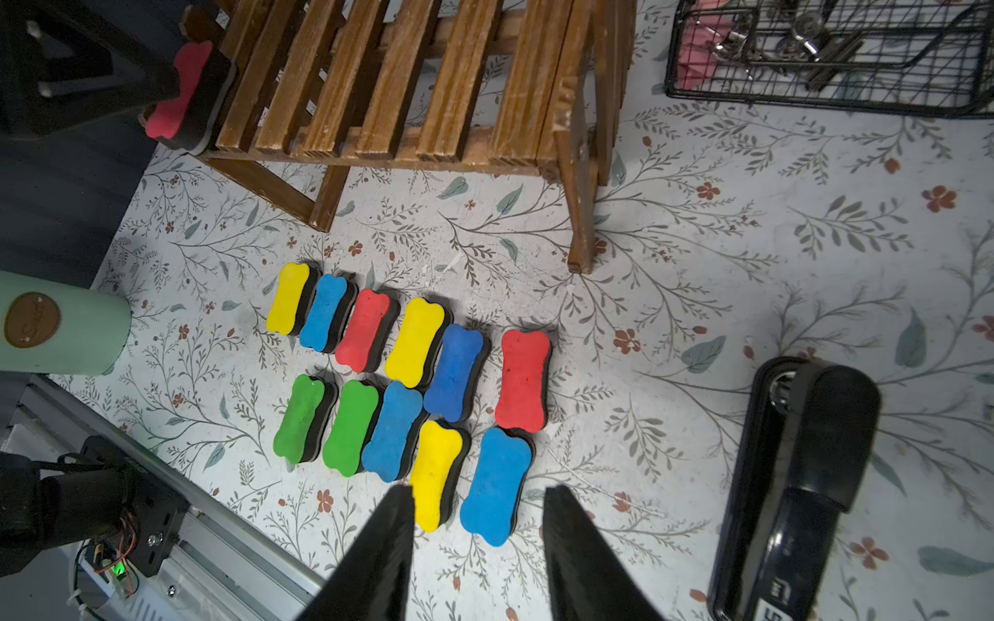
Left/right offset of the black stapler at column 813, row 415 with respect to the end effector in millimeters?

right: 167

What's the left-right, up-down, front-back correction to get the jaws on the blue eraser at column 488, row 512 in millimeters?

right: 4 / down: 153 / forward: 102

How far in the gripper's pointing direction does the red eraser at column 526, row 348 lie beyond the fingertips in millimeters?

167

Which side of the fingers is the red eraser at column 526, row 348 on, and how far over in millimeters?

right: 33

Tool tip moves 60 millimetres along its heading. Still short of the yellow eraser at column 443, row 445 afterwards? (Y/N)

Y

